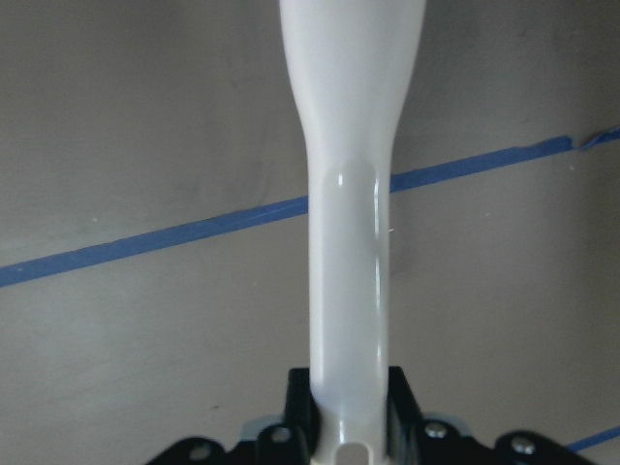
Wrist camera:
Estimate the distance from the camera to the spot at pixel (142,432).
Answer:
0.265 meters
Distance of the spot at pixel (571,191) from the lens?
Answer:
0.279 meters
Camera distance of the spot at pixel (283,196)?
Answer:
0.242 meters
